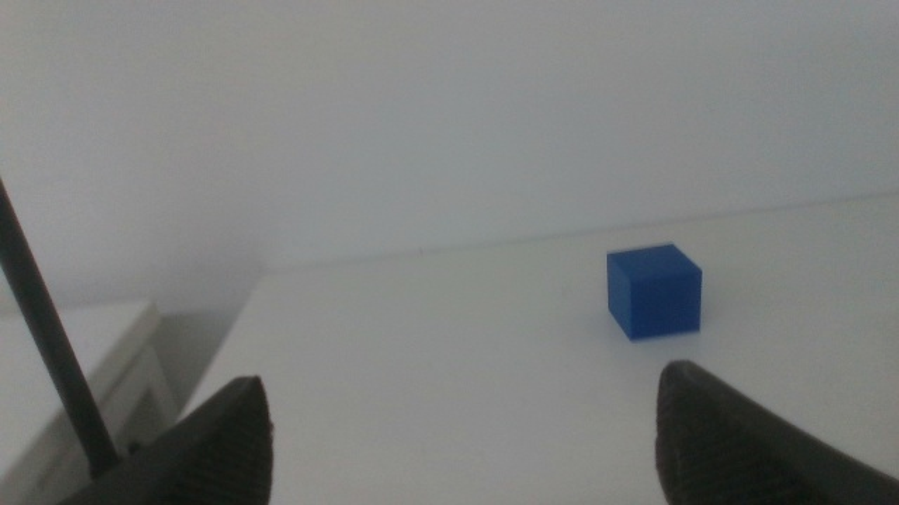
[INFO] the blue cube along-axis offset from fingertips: 29.2 cm.
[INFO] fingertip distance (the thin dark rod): 34.8 cm.
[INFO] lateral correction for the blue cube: Right.
